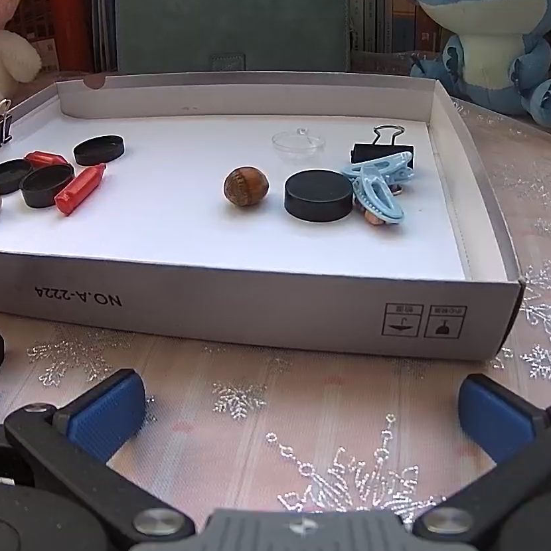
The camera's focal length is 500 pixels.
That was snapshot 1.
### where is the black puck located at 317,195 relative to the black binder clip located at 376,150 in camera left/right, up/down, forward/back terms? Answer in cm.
left by 3.3; down by 2.9; back by 3.2

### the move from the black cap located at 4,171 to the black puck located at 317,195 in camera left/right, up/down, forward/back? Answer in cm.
right by 20.4; down by 2.8; back by 4.7

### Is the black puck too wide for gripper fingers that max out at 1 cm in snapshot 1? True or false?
true

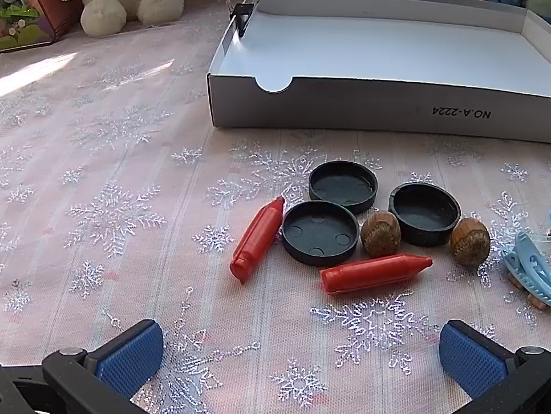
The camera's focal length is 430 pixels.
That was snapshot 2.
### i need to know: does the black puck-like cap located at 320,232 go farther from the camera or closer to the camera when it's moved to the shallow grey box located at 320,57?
farther

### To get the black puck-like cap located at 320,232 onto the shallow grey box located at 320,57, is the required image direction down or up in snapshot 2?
up

